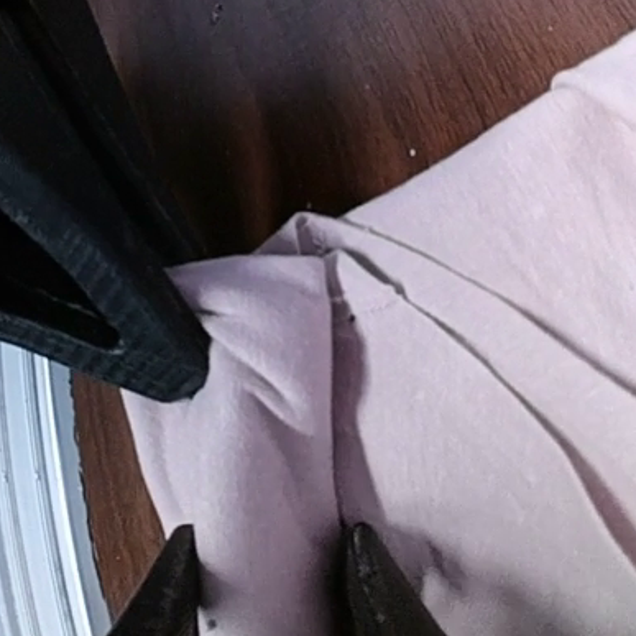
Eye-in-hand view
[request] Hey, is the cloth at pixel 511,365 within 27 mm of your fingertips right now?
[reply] No
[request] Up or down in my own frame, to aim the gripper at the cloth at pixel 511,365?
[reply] Up
